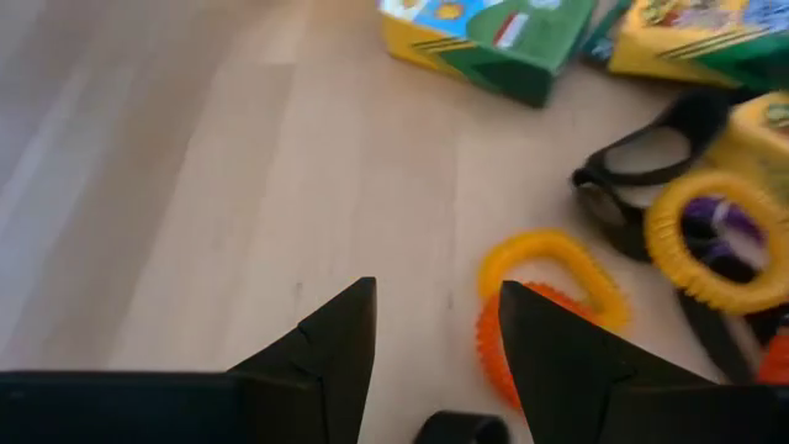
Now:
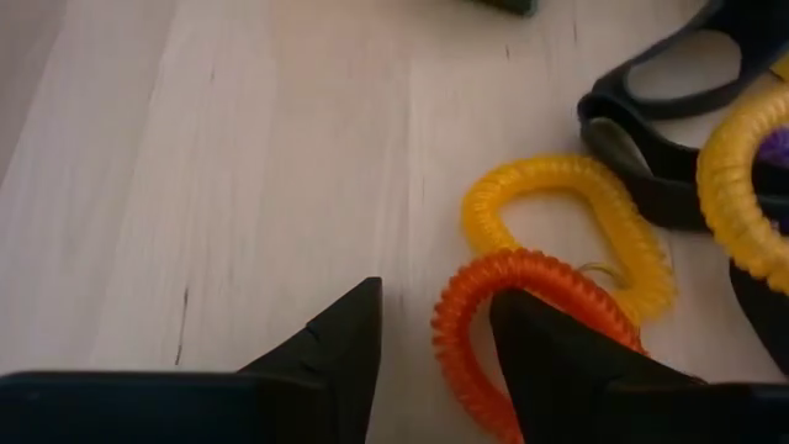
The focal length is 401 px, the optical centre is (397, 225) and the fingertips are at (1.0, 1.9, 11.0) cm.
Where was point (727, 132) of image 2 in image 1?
[665, 196]
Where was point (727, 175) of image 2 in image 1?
[664, 223]
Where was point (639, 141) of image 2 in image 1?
[614, 200]
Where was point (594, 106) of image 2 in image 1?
[582, 177]
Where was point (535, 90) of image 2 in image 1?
[544, 162]
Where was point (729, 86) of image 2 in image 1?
[676, 166]
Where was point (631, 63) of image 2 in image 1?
[609, 147]
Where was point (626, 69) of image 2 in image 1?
[606, 152]
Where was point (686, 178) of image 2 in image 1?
[640, 228]
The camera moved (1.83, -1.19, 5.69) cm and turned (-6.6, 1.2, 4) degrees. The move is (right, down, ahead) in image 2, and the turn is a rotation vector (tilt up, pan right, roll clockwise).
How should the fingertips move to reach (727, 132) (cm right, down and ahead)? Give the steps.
In image 1: (665, 196)
Lens distortion: small
Without the rotation = (665, 196) rotated by (6.6, -1.2, -4) degrees = (653, 131)
Parallax in x = 653 - 727 = -74 px
Pixels from centre = 653 - 397 = 256 px
Depth = (focal length * move right - pixels from centre * move ahead) / parallax = (401 * 1.83 - 256 * 5.69) / (-74) = (733.83 - 1456.64) / (-74) = -722.81 / (-74) = 9.8 cm
Right of the camera = (x - centre x) * depth / focal length = (727 - 397) * 9.8 / 401 = 8.1 cm
Down from the camera = (y - centre y) * depth / focal length = (132 - 225) * 9.8 / 401 = -2.3 cm
Offset = (right, down, depth) - fingertips = (8.1, -2.3, 9.8) - (1.0, 1.9, 11.0) = (7.1, -4.2, -1.2) cm
Between the fingers? no
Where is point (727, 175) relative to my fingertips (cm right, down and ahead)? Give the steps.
In image 1: (664, 223)
Lens distortion: small
Without the rotation = (664, 223) rotated by (6.6, -1.2, -4) degrees = (652, 159)
Parallax in x = 652 - 727 = -75 px
Pixels from centre = 652 - 397 = 255 px
Depth = (focal length * move right - pixels from centre * move ahead) / parallax = (401 * 1.83 - 255 * 5.69) / (-75) = (733.83 - 1450.95) / (-75) = -717.12 / (-75) = 9.6 cm
Right of the camera = (x - centre x) * depth / focal length = (727 - 397) * 9.6 / 401 = 7.9 cm
Down from the camera = (y - centre y) * depth / focal length = (175 - 225) * 9.6 / 401 = -1.2 cm
Offset = (right, down, depth) - fingertips = (7.9, -1.2, 9.6) - (1.0, 1.9, 11.0) = (6.9, -3.1, -1.4) cm
Between the fingers? no
